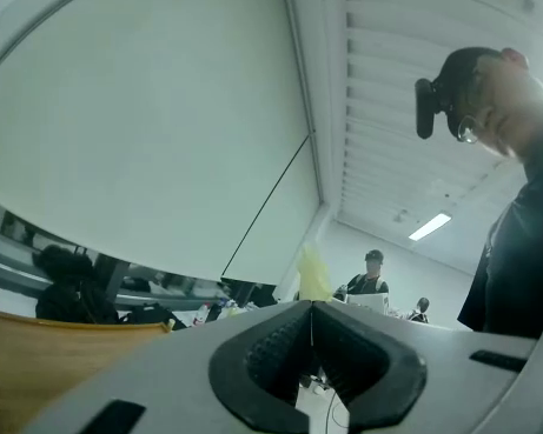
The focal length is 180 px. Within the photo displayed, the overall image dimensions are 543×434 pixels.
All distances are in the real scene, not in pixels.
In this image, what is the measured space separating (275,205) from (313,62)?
4.550 ft

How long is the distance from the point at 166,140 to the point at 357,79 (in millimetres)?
1739

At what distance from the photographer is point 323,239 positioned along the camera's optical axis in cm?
382.0

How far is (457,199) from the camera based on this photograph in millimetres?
1615

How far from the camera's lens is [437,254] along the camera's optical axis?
2.787 metres

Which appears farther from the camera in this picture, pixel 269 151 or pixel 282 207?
pixel 282 207

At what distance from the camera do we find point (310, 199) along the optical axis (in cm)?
279.3

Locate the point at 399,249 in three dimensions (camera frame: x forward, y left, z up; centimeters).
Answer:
(334.1, -287.8, -77.1)

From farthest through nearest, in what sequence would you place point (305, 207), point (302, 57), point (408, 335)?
point (305, 207) → point (302, 57) → point (408, 335)

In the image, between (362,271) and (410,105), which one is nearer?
(410,105)

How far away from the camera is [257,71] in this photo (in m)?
0.973

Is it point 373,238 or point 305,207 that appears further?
point 373,238

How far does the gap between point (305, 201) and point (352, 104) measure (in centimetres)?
147.3

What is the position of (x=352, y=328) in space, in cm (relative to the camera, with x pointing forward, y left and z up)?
(6.7, -3.5, -5.1)

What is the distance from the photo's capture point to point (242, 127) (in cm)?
110.3

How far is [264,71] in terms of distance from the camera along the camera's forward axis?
101.4cm

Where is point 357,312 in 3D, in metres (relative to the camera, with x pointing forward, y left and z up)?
(0.082, -0.045, -0.053)

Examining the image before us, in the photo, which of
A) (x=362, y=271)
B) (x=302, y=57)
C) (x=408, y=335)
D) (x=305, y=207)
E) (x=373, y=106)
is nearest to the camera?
(x=408, y=335)

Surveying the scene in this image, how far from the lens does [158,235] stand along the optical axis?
0.899 m

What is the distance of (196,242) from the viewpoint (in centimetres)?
114.3

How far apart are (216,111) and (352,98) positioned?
4.912 feet

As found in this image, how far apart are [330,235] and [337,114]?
9.321 feet

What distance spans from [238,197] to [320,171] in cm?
161.5
